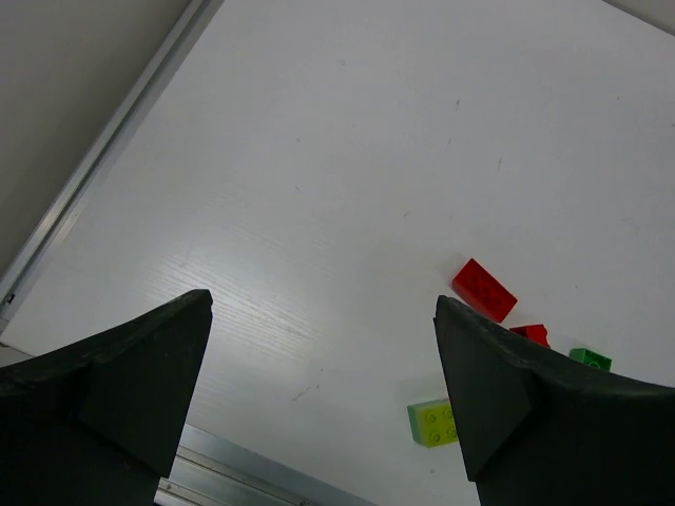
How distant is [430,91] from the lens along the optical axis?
1.577ft

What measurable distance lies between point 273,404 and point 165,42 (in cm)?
40.2

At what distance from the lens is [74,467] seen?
75 mm

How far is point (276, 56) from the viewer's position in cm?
46.1

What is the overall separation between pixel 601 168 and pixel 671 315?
184mm

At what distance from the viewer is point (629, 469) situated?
5.5 cm

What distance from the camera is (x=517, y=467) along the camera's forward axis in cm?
8.2

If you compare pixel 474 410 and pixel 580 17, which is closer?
pixel 474 410

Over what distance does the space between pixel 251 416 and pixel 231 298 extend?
10.8 cm

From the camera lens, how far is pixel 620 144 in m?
0.505

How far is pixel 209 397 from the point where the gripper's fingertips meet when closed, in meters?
0.267

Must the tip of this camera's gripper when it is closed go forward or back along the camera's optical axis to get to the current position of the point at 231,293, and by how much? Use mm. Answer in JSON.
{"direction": "forward", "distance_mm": 242}

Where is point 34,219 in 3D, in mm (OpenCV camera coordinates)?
(-293, -36, 396)

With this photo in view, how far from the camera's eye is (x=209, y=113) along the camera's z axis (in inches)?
17.02

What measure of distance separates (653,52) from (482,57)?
0.823 feet

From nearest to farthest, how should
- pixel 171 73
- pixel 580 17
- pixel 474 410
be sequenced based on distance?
pixel 474 410 < pixel 171 73 < pixel 580 17

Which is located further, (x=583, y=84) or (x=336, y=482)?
(x=583, y=84)

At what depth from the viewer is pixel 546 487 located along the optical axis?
0.074 meters

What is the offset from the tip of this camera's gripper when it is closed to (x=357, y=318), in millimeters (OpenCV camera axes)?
(25, 44, 254)

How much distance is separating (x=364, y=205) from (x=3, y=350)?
353 mm

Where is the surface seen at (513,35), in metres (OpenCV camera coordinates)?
(0.223, -0.282, 0.521)

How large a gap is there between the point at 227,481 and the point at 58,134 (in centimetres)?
36.7

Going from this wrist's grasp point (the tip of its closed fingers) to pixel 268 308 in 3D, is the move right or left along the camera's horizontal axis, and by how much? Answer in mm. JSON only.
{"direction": "left", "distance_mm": 59}

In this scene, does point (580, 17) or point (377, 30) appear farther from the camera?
point (580, 17)

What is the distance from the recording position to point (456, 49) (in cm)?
50.2

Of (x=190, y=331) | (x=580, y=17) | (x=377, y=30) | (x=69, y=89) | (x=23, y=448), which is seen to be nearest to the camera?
(x=23, y=448)

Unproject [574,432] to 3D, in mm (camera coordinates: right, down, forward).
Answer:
(36, 27, 62)
